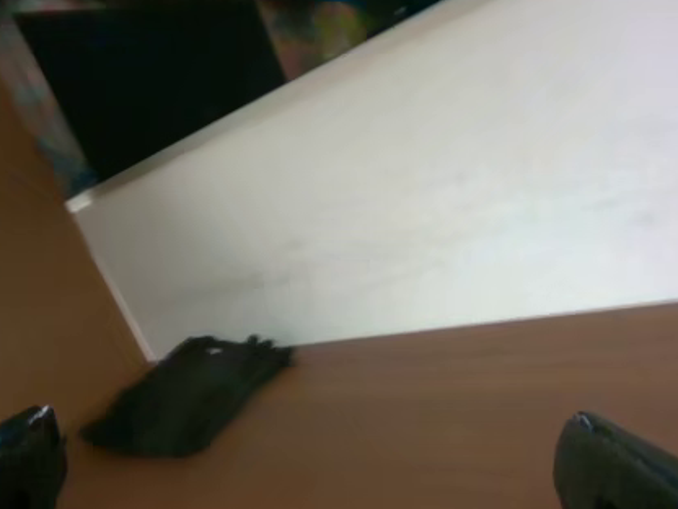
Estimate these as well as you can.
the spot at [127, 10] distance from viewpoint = 105.6 cm.
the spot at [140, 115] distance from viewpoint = 107.1 cm.
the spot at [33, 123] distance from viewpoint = 104.7 cm.
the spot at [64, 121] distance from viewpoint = 109.7 cm.
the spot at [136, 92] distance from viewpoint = 106.7 cm.
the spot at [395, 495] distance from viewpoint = 47.8 cm.
